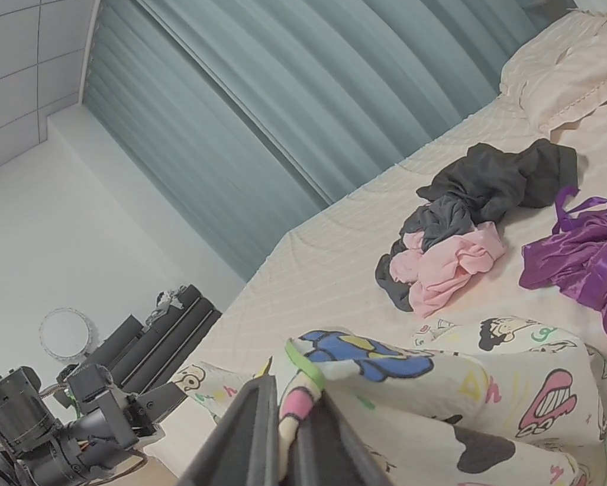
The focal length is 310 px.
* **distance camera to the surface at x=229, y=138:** 7 feet
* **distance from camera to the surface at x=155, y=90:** 7 feet
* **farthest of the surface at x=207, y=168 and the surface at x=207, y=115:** the surface at x=207, y=168
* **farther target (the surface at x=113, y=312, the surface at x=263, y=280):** the surface at x=113, y=312
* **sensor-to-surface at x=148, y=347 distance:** 8 feet
